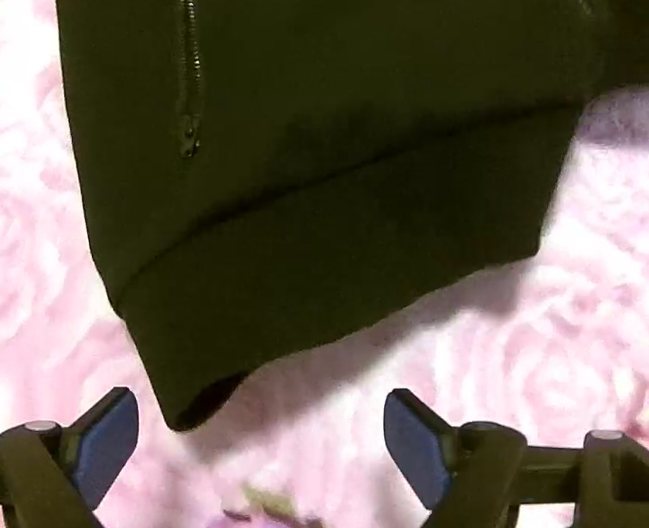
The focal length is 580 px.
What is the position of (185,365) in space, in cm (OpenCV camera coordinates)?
(-4.5, 3.3, 18.3)

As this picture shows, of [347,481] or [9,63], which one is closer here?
[347,481]

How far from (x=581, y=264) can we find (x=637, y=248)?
39mm

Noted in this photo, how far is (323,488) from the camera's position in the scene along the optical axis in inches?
8.57

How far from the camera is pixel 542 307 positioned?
0.820 feet

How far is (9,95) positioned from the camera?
0.265 m

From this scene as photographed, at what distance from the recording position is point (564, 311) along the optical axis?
25.0cm

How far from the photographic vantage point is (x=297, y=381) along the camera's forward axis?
231 mm

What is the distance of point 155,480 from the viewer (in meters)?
0.210

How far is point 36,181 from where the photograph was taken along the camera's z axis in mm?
249

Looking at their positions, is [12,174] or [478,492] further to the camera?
[12,174]

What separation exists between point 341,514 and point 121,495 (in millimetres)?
87

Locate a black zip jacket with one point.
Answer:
[312,22]

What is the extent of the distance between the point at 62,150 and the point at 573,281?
251 millimetres

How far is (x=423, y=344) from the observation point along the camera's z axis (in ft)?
0.790

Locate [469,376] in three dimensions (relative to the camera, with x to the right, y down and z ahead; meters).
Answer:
(0.061, 0.047, 0.236)
